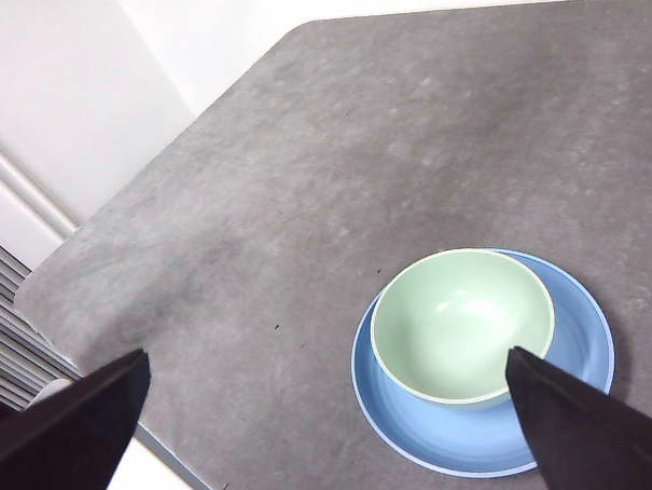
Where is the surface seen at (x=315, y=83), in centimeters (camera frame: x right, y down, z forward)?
(-1.8, -27.5, 83.1)

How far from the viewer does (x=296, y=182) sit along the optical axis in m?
0.67

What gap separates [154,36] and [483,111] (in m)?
1.01

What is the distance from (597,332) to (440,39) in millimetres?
563

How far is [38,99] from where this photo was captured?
114.4 cm

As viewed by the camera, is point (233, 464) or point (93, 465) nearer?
point (93, 465)

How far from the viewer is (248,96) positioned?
2.949ft

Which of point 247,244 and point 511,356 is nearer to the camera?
point 511,356

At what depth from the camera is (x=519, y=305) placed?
1.281 ft

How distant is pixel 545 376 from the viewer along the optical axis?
0.338 feet

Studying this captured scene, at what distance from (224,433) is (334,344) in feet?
0.42

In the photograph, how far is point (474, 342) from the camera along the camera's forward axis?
0.41 metres

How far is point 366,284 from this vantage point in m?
0.50

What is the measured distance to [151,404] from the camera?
0.51 m

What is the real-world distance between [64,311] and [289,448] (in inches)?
16.85

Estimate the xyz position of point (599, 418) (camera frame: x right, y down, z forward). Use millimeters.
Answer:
(48, 31, 86)

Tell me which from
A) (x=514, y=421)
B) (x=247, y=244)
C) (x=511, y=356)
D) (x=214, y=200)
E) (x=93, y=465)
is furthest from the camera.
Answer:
(x=214, y=200)

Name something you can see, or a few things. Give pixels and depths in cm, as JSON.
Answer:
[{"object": "plate", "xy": [591, 345], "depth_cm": 36.4}]
